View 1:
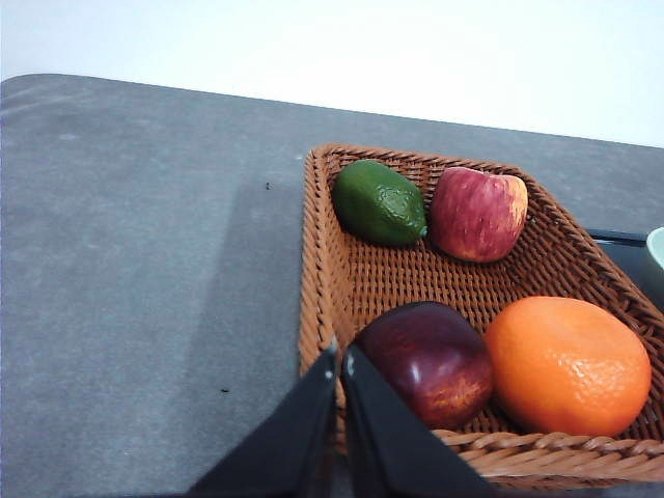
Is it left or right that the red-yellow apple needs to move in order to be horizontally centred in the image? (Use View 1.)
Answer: left
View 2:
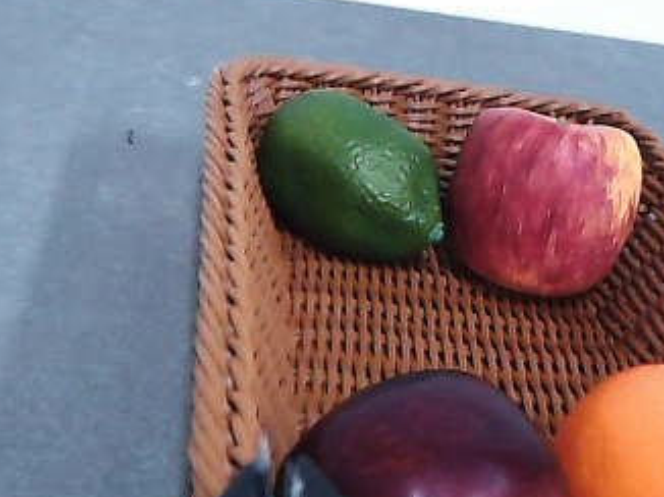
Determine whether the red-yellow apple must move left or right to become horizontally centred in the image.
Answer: left
